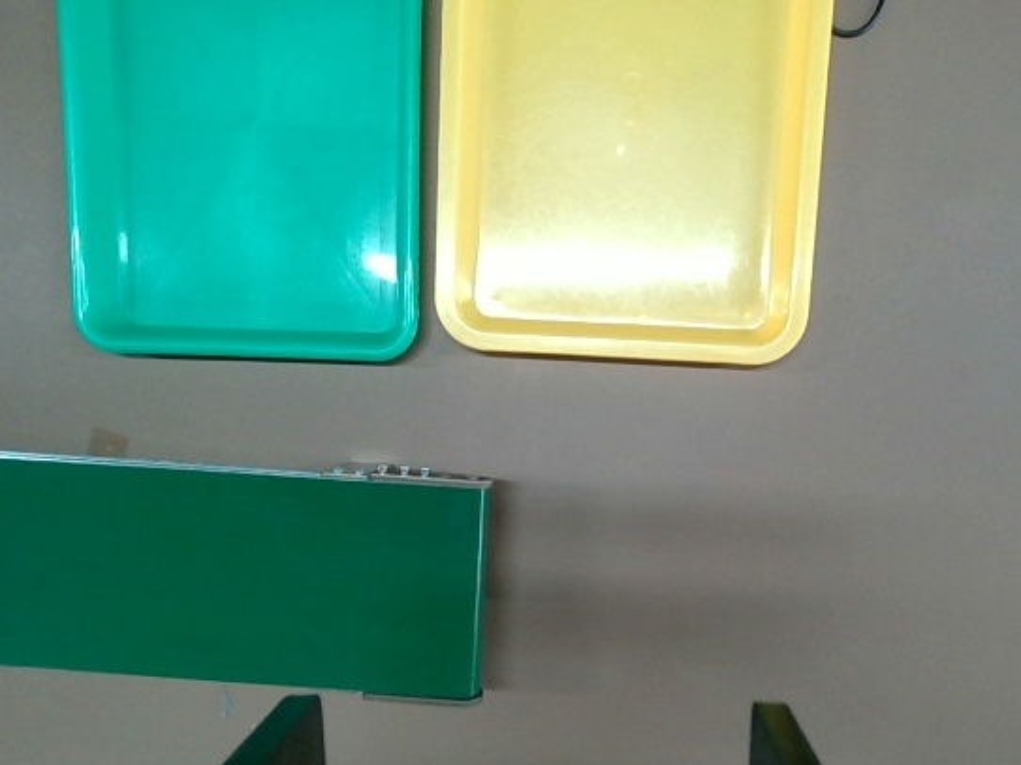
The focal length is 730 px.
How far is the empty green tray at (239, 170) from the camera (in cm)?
52.5
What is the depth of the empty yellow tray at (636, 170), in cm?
51.2
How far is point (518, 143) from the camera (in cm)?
52.6
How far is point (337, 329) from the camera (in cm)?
54.4
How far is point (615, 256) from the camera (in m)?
0.54
